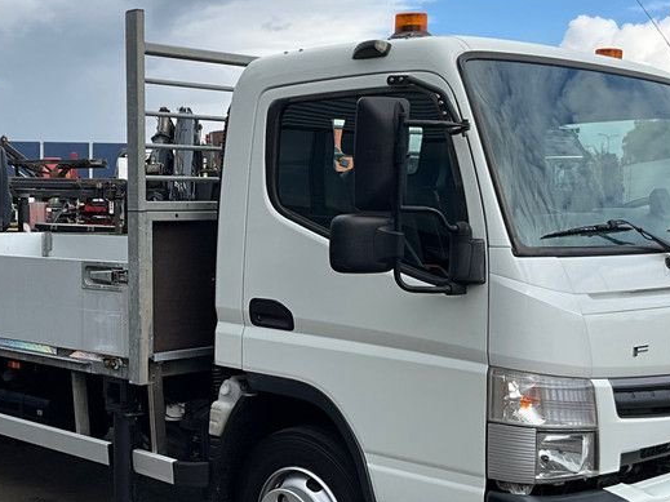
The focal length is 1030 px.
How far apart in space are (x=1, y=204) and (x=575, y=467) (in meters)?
9.15

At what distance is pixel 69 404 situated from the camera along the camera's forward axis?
207 inches

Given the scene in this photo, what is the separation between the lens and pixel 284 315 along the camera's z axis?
13.6 ft

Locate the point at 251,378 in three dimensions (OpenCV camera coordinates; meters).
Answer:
(-0.35, 0.53, 4.27)

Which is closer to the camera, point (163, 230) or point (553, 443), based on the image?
point (553, 443)

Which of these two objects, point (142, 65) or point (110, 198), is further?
point (110, 198)

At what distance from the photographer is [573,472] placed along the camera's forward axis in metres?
3.50

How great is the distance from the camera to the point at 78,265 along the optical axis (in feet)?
15.6

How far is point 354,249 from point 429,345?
0.47 meters

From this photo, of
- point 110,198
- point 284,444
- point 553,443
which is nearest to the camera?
point 553,443

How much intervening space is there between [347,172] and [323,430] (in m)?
1.04

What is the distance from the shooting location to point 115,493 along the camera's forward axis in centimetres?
478

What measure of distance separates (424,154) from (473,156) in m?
0.21

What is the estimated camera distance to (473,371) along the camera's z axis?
3.58m

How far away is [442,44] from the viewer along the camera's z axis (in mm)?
3835

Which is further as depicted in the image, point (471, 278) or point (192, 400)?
point (192, 400)

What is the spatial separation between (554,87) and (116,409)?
2.40 metres

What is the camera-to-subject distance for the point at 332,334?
3997mm

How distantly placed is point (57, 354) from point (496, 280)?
7.83ft

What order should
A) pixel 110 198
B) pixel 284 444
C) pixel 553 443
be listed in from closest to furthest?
pixel 553 443 → pixel 284 444 → pixel 110 198

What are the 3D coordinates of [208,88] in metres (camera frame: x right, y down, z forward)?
(-0.62, -0.79, 5.00)

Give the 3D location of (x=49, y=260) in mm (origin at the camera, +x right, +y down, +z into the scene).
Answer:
(-1391, 43, 4916)

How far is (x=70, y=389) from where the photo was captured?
5.22 meters
